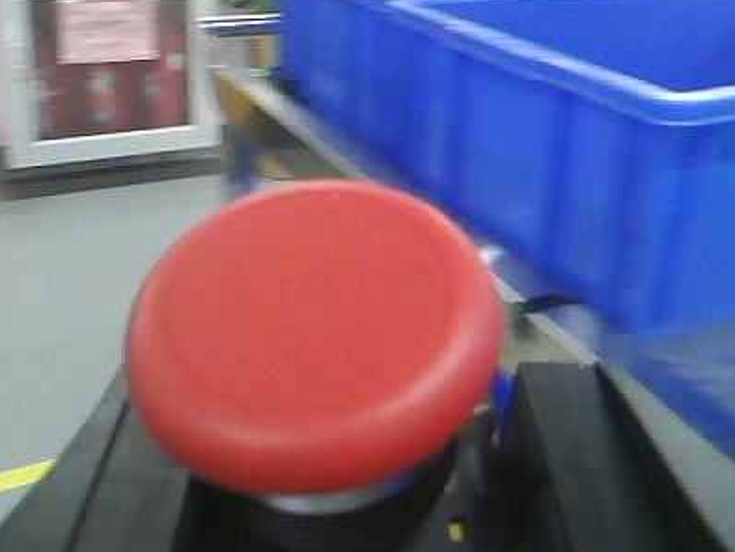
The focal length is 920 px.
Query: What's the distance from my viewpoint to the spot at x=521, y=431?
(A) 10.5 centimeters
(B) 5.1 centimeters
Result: A
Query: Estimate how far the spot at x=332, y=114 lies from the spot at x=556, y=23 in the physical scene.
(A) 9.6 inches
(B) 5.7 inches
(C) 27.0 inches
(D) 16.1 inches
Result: A
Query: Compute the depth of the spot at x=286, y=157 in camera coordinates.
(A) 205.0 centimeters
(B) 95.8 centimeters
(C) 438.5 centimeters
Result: B
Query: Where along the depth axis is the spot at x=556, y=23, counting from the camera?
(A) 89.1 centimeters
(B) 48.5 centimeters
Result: A
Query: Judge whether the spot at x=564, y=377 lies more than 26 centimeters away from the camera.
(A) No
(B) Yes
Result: A
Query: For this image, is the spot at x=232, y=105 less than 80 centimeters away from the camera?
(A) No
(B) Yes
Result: A
